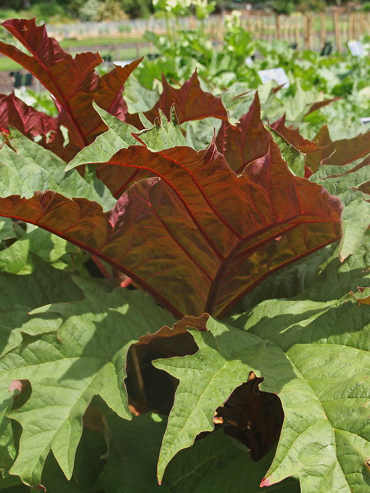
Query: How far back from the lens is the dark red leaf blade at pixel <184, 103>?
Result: It's about 199.5 cm away.
